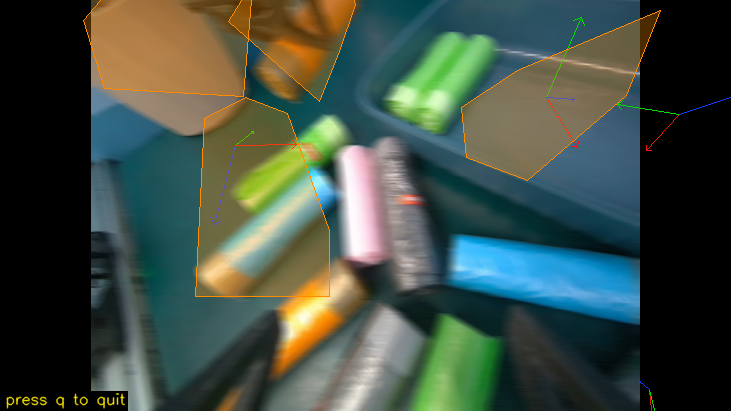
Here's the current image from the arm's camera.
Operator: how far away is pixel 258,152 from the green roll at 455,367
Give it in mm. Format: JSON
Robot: {"value_mm": 378}
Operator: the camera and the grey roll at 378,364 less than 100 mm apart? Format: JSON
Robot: {"value": false}
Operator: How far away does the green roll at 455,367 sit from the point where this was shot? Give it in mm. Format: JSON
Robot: {"value_mm": 155}
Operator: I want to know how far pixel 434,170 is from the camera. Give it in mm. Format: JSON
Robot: {"value_mm": 274}
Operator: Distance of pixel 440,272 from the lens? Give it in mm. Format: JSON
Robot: {"value_mm": 192}
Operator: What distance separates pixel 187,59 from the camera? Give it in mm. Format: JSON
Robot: {"value_mm": 372}
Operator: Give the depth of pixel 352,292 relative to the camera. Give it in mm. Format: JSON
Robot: {"value_mm": 201}
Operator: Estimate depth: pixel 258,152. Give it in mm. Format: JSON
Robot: {"value_mm": 390}
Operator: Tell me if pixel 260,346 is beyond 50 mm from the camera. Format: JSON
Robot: {"value": true}
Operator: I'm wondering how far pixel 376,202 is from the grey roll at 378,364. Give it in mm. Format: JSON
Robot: {"value_mm": 133}
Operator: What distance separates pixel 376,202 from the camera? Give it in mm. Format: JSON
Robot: {"value_mm": 244}
